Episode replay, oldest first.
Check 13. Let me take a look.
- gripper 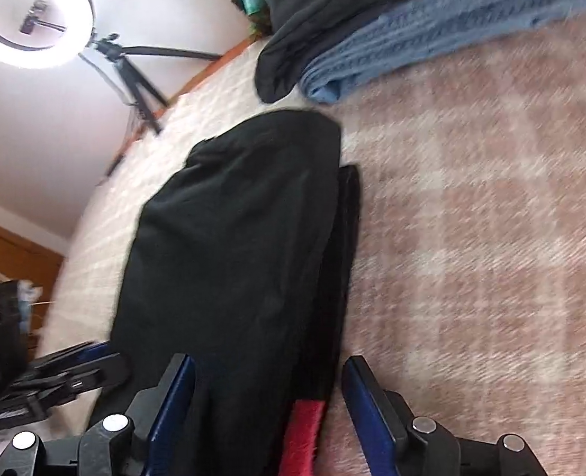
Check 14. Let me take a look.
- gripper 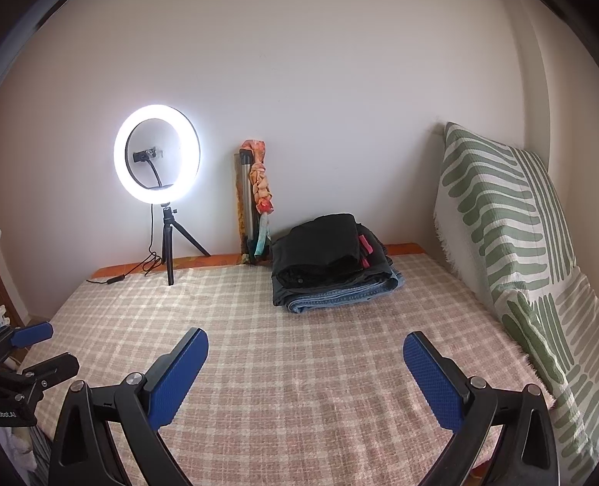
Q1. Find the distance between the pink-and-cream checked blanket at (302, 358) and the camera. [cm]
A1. Roughly 34.8 centimeters

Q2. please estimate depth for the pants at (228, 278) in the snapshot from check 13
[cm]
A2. Roughly 15.4 centimeters

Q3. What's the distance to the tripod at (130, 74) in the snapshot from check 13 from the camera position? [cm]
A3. Roughly 42.9 centimeters

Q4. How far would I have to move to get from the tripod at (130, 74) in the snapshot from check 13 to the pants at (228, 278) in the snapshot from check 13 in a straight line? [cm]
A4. Roughly 45.6 centimeters

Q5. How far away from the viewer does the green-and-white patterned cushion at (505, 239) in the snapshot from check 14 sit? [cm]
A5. Roughly 40.4 centimeters

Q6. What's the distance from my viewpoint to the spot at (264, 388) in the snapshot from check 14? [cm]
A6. Roughly 29.9 centimeters

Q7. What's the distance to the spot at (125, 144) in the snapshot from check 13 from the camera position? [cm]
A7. Roughly 74.6 centimeters

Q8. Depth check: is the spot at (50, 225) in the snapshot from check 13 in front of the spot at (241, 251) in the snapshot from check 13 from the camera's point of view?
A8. No

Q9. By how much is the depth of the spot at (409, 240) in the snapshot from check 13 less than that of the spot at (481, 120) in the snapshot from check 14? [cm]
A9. 42.8 centimeters

